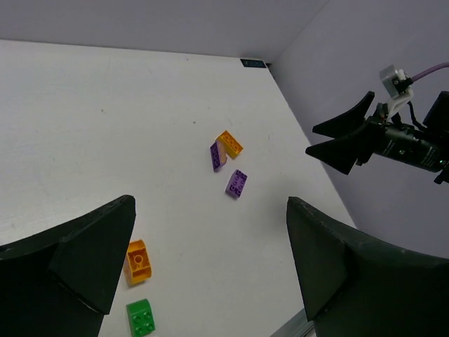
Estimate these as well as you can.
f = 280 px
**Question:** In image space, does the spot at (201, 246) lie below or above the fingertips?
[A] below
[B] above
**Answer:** [A]

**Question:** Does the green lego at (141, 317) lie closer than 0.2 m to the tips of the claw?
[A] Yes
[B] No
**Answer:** [B]

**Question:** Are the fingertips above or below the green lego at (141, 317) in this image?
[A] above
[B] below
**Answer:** [A]

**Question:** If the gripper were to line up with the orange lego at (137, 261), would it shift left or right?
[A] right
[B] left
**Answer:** [B]

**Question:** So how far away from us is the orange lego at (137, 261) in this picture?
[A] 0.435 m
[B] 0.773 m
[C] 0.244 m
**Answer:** [A]

